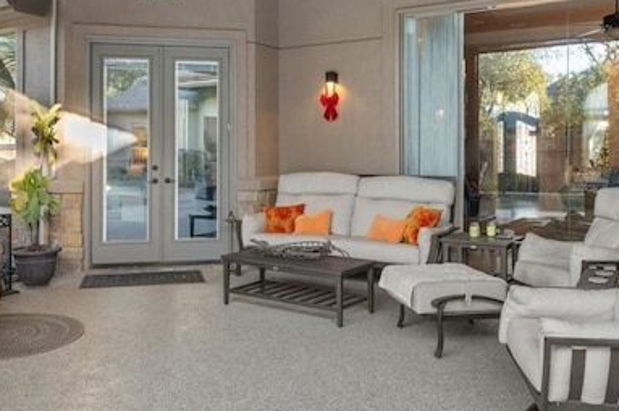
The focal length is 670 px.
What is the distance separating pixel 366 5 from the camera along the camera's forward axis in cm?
688

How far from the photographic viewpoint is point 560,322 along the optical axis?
9.15ft

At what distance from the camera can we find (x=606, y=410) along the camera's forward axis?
9.12 feet

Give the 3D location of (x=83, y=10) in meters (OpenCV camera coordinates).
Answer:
(-2.30, -1.97, 6.53)

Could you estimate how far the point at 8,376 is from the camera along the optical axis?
3.63 metres

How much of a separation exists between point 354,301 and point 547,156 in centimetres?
304

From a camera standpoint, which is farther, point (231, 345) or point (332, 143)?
point (332, 143)

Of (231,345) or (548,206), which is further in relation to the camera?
(548,206)

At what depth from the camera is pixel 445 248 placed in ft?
18.6

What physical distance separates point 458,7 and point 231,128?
2632mm

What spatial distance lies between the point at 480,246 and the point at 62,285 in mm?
3679

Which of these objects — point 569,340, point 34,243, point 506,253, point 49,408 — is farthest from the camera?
point 34,243

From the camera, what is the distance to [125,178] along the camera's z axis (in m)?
6.87

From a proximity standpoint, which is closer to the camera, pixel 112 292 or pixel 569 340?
pixel 569 340

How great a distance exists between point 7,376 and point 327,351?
1.84 meters

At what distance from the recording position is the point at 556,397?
9.11ft

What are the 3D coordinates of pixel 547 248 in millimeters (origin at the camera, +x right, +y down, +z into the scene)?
(1785, 314, 5153)

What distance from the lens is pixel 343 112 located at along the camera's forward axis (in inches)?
280

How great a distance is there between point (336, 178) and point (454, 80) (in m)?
1.52

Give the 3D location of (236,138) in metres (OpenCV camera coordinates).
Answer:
(-0.79, -0.73, 7.14)

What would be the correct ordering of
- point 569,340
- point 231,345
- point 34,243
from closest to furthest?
point 569,340, point 231,345, point 34,243

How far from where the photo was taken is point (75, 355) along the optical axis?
4024 mm

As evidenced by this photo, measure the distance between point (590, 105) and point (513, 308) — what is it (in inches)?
162
